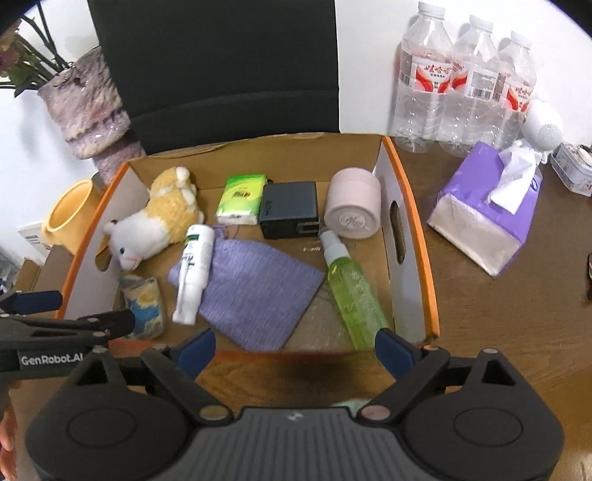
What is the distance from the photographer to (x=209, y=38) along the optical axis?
0.181 m

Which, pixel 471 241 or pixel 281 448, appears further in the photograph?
pixel 471 241

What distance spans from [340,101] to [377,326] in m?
0.322

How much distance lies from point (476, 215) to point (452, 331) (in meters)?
0.109

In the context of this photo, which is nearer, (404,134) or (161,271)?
(161,271)

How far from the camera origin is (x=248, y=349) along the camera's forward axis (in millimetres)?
223

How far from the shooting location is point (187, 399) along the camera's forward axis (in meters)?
0.059

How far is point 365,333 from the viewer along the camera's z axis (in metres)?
0.200

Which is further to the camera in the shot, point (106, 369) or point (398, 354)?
point (398, 354)

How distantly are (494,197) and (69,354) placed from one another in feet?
1.064

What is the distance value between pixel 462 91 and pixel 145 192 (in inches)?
17.71

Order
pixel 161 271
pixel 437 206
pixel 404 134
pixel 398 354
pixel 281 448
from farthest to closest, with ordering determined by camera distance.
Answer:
pixel 404 134 → pixel 161 271 → pixel 437 206 → pixel 398 354 → pixel 281 448

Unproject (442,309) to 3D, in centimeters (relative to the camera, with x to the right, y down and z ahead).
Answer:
(13.7, 4.1, 23.2)

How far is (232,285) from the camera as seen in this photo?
0.249m

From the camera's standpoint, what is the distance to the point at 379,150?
28.1 cm

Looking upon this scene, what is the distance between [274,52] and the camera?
19.6cm

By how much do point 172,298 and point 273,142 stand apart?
0.198m

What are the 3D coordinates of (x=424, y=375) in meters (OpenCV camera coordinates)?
(0.037, 0.032, 0.070)

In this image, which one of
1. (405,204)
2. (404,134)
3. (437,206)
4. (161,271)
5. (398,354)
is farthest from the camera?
(404,134)

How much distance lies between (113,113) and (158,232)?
0.666 ft

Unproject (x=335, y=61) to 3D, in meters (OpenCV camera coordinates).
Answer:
(0.035, -0.187, 0.198)

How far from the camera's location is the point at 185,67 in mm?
207

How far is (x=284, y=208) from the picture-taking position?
0.269 metres
